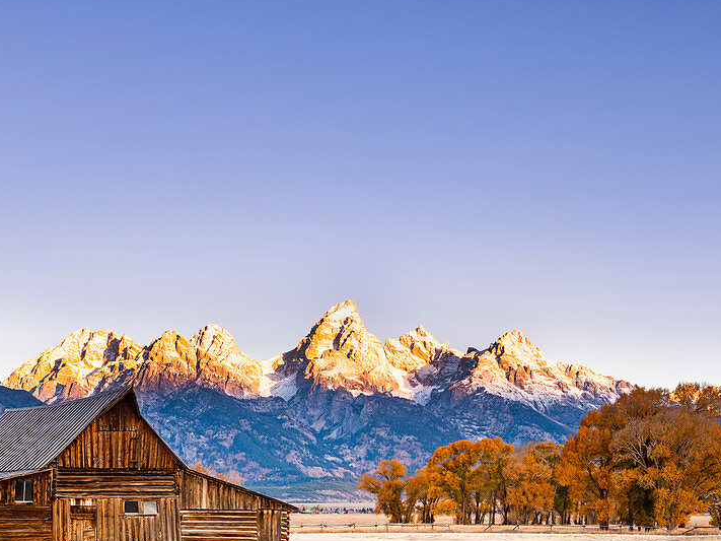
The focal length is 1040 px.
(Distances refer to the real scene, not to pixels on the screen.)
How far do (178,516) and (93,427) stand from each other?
613 centimetres

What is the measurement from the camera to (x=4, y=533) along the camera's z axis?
44367 millimetres

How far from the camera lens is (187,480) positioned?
50.9 meters

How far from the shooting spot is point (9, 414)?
194 feet

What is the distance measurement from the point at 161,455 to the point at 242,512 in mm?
5331

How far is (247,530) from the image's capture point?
5206cm

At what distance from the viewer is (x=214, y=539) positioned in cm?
5101

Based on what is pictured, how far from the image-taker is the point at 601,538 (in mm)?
76309

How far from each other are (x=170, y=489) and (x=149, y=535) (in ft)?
8.29

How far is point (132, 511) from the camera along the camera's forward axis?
159ft

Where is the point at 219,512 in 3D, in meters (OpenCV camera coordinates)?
(-7.07, 12.14, 51.51)

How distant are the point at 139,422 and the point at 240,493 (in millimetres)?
6539

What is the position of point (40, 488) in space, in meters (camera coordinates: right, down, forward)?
(-14.51, 9.89, 46.00)

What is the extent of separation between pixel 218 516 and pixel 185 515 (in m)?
1.85

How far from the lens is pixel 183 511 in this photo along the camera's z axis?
5026 centimetres

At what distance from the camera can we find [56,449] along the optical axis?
47.2 meters

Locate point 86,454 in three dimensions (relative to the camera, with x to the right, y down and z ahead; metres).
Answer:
(-12.78, 8.59, 47.64)

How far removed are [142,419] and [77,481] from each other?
454 centimetres
